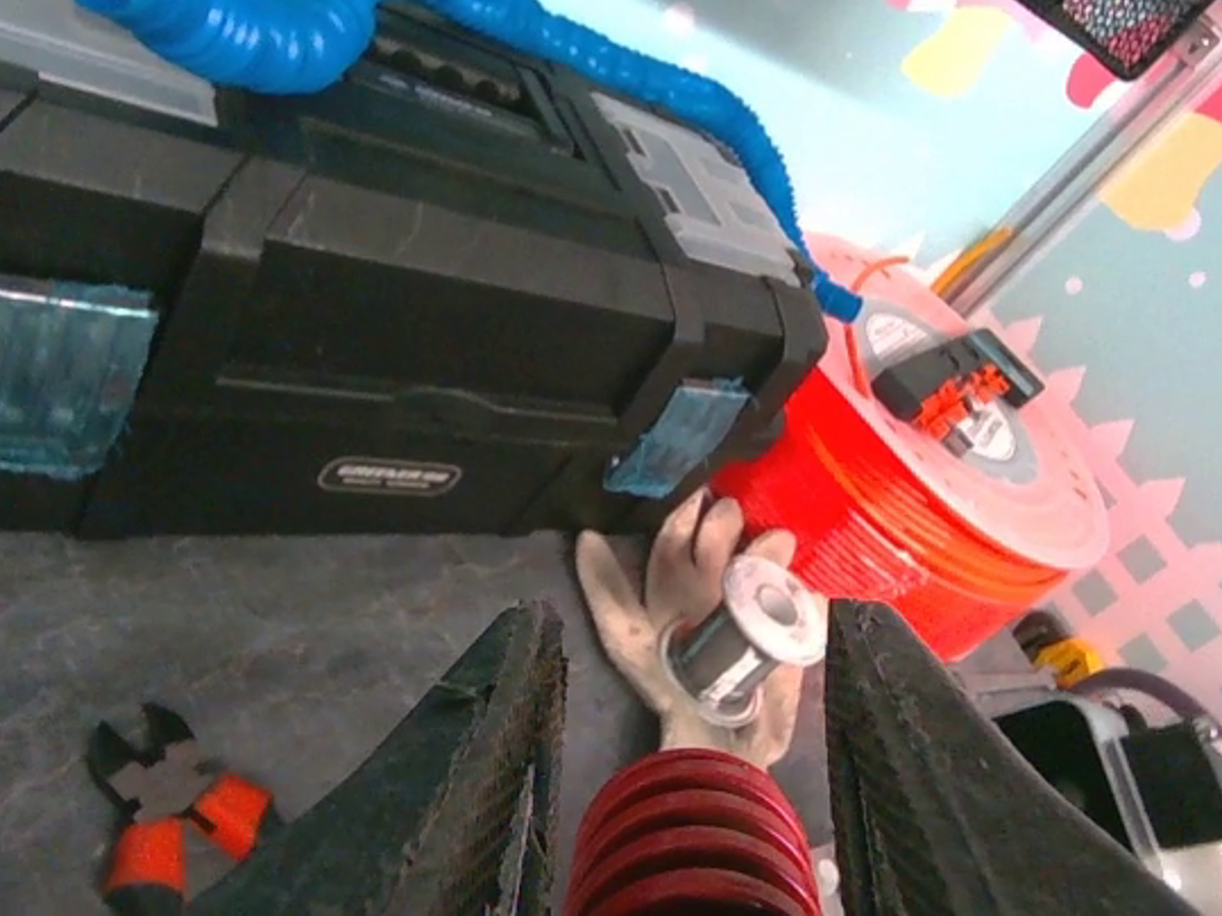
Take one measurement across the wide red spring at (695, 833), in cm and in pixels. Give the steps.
True span ≈ 2.8 cm
Opposite edges: (579, 833), (803, 833)
Span in the image = 803 − 579 = 224 px
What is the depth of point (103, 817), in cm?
28.3
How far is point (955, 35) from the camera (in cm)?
61.9
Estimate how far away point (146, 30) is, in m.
0.227
